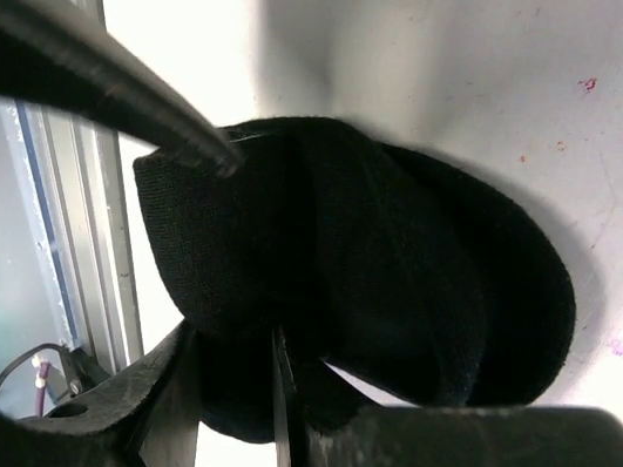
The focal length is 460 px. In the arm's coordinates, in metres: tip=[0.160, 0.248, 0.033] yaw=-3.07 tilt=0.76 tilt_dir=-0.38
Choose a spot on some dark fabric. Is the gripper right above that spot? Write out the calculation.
Dark fabric: at (432, 291)
Spot straight below the gripper: (285, 286)
Error right in the image ≈ 0.057 m
Error up in the image ≈ 0.036 m
Image right, in the arm's axes = (cos(yaw), sin(yaw)) = (cos(-3.07), sin(-3.07)) = (-0.997, -0.072)
Image up, in the arm's axes = (-sin(yaw), cos(yaw)) = (0.072, -0.997)
Move = error right · image right + error up · image up = 0.057 · (-0.997, -0.072) + 0.036 · (0.072, -0.997) = (-0.054, -0.040) m
Target = tip + move = (0.160, 0.248) + (-0.054, -0.040) = (0.106, 0.208) m
Length of the move = √((-0.054)² + (-0.040)²) = 0.067 m
Lined up (within 0.02 m)? 0.067 ≥ 0.02, so no
